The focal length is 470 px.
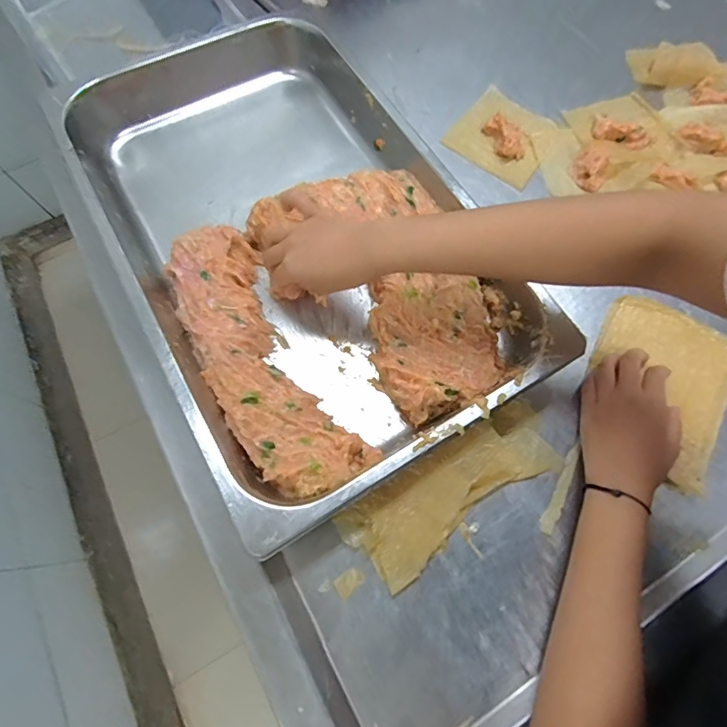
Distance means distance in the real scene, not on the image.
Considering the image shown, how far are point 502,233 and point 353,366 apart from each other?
0.641ft

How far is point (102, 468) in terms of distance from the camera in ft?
4.158

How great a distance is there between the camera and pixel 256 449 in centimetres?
40.4

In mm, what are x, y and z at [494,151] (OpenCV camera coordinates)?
(159, -257, 548)

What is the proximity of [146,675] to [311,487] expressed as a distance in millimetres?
1023

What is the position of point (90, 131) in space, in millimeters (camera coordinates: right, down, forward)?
(-288, -247, 496)

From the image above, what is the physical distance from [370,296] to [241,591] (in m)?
0.289

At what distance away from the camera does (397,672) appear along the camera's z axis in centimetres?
38.4

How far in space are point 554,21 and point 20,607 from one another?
1.292 m

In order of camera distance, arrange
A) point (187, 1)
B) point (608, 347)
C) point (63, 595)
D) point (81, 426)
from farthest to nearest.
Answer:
point (81, 426), point (63, 595), point (187, 1), point (608, 347)

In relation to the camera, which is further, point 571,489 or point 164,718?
point 164,718

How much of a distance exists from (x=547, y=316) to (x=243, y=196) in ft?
1.242

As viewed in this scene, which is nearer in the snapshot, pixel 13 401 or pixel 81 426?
pixel 13 401

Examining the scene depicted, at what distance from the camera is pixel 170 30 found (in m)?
0.615

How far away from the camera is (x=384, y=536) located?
0.398 m

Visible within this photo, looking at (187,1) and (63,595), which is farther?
(63,595)

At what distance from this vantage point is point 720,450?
0.431m

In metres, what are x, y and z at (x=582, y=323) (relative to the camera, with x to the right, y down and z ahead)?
(0.228, -0.042, 0.474)

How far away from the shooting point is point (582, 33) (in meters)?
0.617

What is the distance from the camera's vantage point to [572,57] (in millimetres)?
610

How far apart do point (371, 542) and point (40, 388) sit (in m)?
1.203

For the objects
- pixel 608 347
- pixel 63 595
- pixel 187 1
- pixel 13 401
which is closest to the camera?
pixel 608 347

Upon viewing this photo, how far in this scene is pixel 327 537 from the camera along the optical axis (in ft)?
1.336
